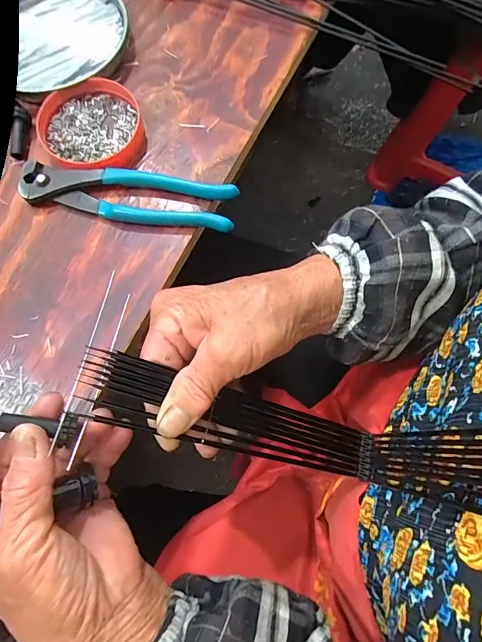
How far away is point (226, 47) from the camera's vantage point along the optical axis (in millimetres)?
351

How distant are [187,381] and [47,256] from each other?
0.536ft

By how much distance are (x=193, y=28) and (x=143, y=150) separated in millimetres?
135

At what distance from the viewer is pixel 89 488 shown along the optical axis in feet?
0.724

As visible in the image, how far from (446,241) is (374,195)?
1052 millimetres

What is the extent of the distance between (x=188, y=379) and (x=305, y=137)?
1.172 meters

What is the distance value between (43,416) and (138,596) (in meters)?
0.108

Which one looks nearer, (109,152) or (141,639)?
(141,639)

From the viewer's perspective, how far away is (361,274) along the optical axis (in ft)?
0.802

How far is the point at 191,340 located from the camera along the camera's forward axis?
0.223m

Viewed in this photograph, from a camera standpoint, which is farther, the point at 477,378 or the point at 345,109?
the point at 345,109

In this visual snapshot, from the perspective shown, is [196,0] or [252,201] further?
[252,201]

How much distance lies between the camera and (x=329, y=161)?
1.219 metres

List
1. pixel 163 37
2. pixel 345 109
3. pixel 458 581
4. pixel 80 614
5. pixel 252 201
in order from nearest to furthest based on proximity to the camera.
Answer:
pixel 458 581 < pixel 80 614 < pixel 163 37 < pixel 252 201 < pixel 345 109

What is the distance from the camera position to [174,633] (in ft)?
0.664

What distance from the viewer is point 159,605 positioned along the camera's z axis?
8.35 inches

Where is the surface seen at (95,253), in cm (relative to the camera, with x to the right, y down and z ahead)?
(-11.0, -5.1, 29.8)

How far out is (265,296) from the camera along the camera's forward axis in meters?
0.218

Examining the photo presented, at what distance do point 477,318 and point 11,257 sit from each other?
0.318 m

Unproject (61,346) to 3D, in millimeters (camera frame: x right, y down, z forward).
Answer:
(-126, 18, 278)

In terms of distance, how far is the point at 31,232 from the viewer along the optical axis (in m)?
0.303

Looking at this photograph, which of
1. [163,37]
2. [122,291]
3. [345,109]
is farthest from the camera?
[345,109]

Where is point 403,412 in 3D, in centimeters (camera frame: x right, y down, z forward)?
(11.2, 6.3, 27.1)
